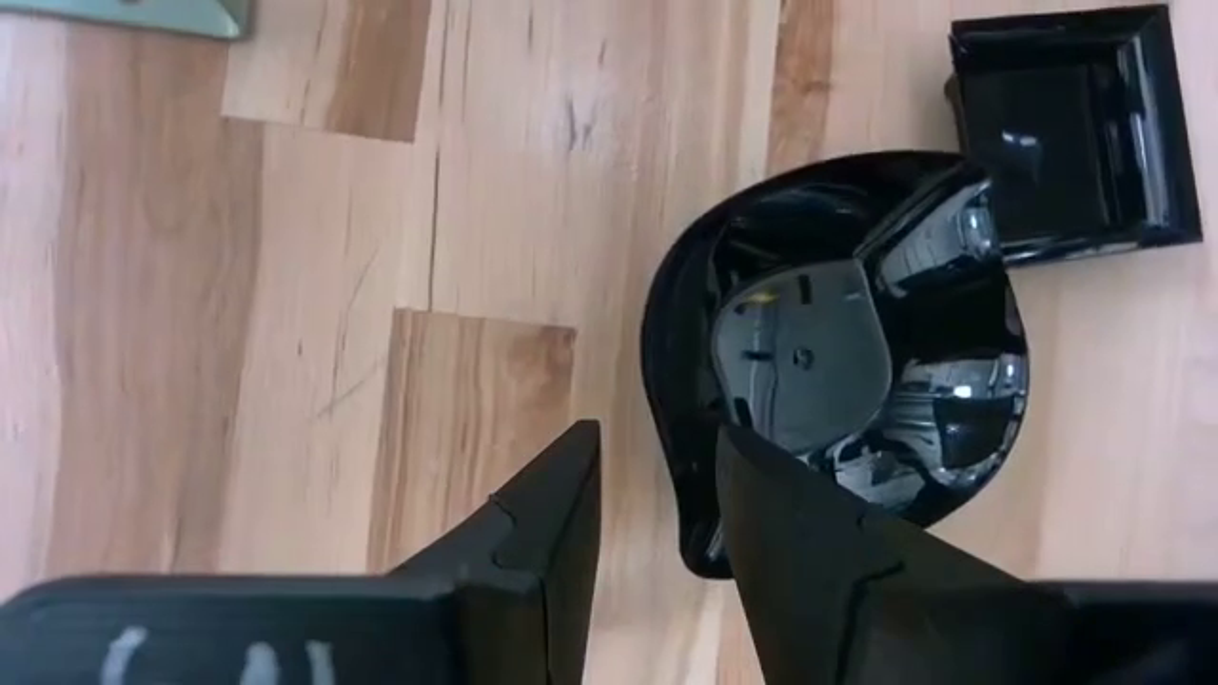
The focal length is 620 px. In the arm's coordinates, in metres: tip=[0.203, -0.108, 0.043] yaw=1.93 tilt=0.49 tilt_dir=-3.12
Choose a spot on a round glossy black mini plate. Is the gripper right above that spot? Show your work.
Round glossy black mini plate: pixel (836, 343)
Going straight down, the gripper lands at: (621, 443)
Error right in the image ≈ 0.044 m
Error up in the image ≈ 0.022 m
Image right, in the arm's axes = (cos(yaw), sin(yaw)) = (cos(1.93), sin(1.93)) = (-0.352, 0.936)
Image up, in the arm's axes = (-sin(yaw), cos(yaw)) = (-0.936, -0.352)
Move = error right × image right + error up × image up = 0.044 × (-0.352, 0.936) + 0.022 × (-0.936, -0.352) = (-0.036, 0.033) m
New position = tip + move = (0.203, -0.108) + (-0.036, 0.033) = (0.167, -0.075) m
Distance to move = √((-0.036)² + 0.033²) = 0.049 m
Lined up (within 0.02 m)? 0.049 ≥ 0.02, so no
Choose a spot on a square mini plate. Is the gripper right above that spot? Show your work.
Square mini plate: pixel (1066, 132)
Going straight down, the gripper lands at: (621, 443)
Error right in the image ≈ 0.115 m
Error up in the image ≈ 0.080 m
Image right, in the arm's axes = (cos(yaw), sin(yaw)) = (cos(1.93), sin(1.93)) = (-0.352, 0.936)
Image up, in the arm's axes = (-sin(yaw), cos(yaw)) = (-0.936, -0.352)
Move = error right × image right + error up × image up = 0.115 × (-0.352, 0.936) + 0.080 × (-0.936, -0.352) = (-0.115, 0.079) m
New position = tip + move = (0.203, -0.108) + (-0.115, 0.079) = (0.088, -0.029) m
Distance to move = √((-0.115)² + 0.079²) = 0.140 m
Lined up (within 0.02 m)? 0.140 ≥ 0.02, so no
